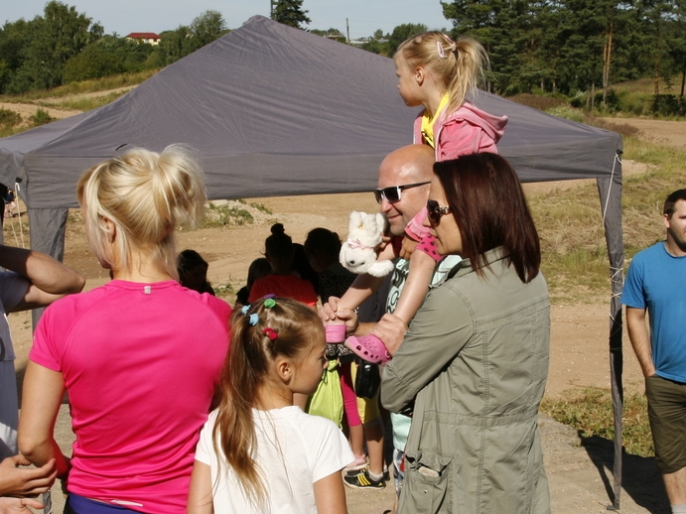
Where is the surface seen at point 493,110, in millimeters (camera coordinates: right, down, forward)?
(929, -894, 5810)

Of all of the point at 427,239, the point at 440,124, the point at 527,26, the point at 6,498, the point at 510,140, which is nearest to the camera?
the point at 6,498

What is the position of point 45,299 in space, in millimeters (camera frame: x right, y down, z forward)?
(-1108, 159, 3477)

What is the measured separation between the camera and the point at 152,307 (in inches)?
88.3

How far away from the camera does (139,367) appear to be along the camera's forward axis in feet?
7.22

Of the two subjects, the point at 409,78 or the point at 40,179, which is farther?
the point at 40,179

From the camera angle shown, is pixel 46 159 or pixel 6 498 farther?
pixel 46 159

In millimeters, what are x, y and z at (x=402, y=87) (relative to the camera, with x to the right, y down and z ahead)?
(245, -689, 3882)

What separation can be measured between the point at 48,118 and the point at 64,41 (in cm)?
3840

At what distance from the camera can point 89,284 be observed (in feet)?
53.1

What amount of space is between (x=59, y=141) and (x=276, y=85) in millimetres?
1738

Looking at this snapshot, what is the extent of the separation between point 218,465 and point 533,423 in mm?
885

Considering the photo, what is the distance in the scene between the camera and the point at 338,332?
120 inches

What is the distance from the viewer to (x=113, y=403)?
7.24 feet

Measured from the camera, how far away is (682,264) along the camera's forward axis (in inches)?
182

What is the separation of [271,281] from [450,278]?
9.03 feet

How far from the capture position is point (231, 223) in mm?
23077

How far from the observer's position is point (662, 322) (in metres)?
4.64

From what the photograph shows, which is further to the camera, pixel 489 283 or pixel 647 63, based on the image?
pixel 647 63

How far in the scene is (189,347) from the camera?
2247 mm

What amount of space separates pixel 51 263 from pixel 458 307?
1.59 meters

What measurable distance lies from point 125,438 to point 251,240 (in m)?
18.7

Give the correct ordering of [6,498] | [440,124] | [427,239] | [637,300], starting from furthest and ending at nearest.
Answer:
[637,300] > [440,124] > [427,239] > [6,498]
